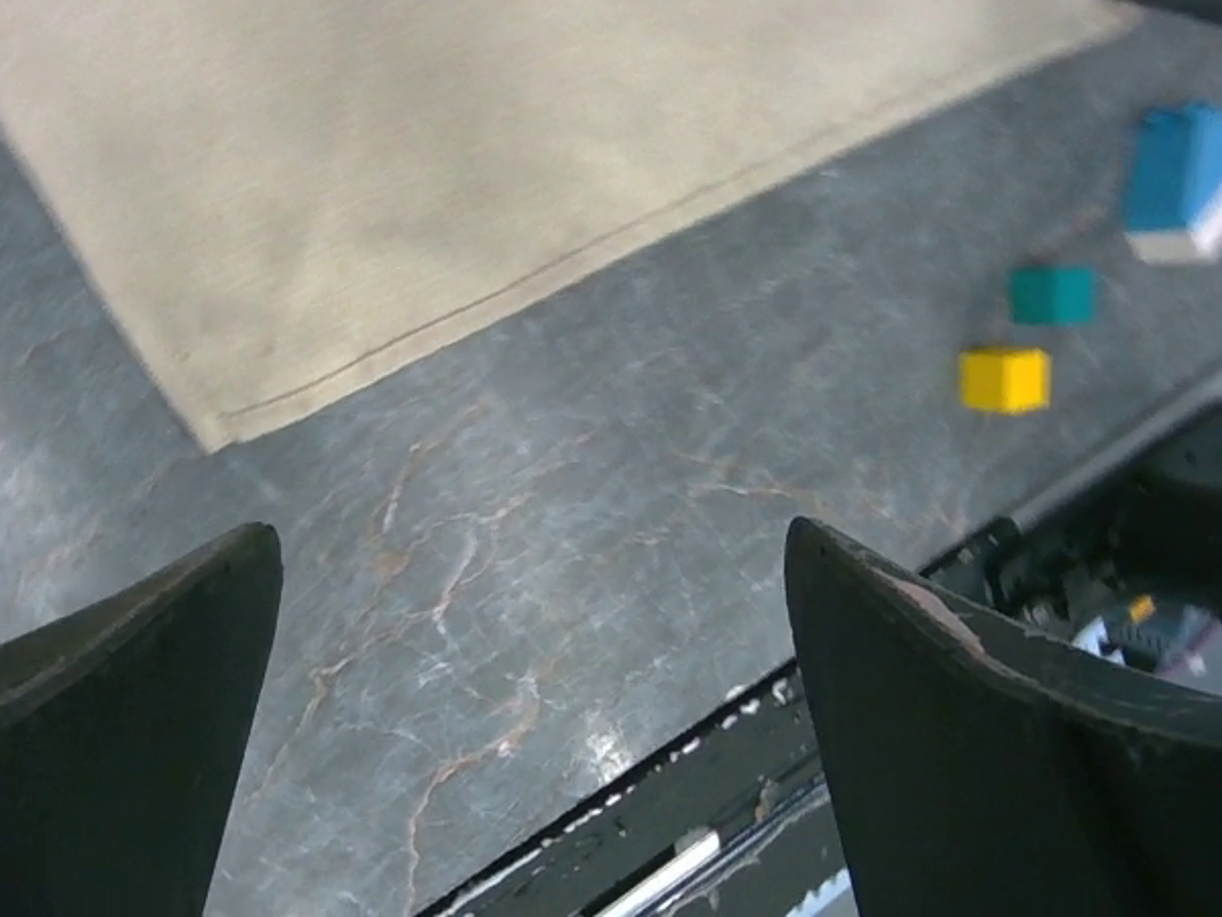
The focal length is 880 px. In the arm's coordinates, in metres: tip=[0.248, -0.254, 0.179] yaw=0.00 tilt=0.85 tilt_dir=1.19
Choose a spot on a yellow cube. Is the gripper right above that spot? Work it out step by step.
Yellow cube: pixel (1009, 371)
Going straight down, the gripper lands at: (342, 435)
Gap right in the image: about 0.293 m
Gap up in the image: about 0.017 m
Image right, in the arm's axes = (cos(yaw), sin(yaw)) = (cos(0.00), sin(0.00)) = (1.000, 0.000)
Image up, in the arm's axes = (-sin(yaw), cos(yaw)) = (0.000, 1.000)
Move = gap right * image right + gap up * image up = 0.293 * (1.000, 0.000) + 0.017 * (0.000, 1.000) = (0.293, 0.017) m
New position = tip + move = (0.248, -0.254) + (0.293, 0.017) = (0.541, -0.237) m
Distance to move = sqrt(0.293^2 + 0.017^2) = 0.293 m
Lined up (within 0.02 m)? 0.293 >= 0.02, so no
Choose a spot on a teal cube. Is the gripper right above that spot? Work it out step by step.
Teal cube: pixel (1049, 290)
Going straight down, the gripper lands at: (342, 435)
Gap right in the image: about 0.320 m
Gap up in the image: about 0.054 m
Image right, in the arm's axes = (cos(yaw), sin(yaw)) = (cos(0.00), sin(0.00)) = (1.000, 0.000)
Image up, in the arm's axes = (-sin(yaw), cos(yaw)) = (0.000, 1.000)
Move = gap right * image right + gap up * image up = 0.320 * (1.000, 0.000) + 0.054 * (0.000, 1.000) = (0.320, 0.054) m
New position = tip + move = (0.248, -0.254) + (0.320, 0.054) = (0.568, -0.200) m
Distance to move = sqrt(0.320^2 + 0.054^2) = 0.325 m
Lined up (within 0.02 m)? 0.325 >= 0.02, so no
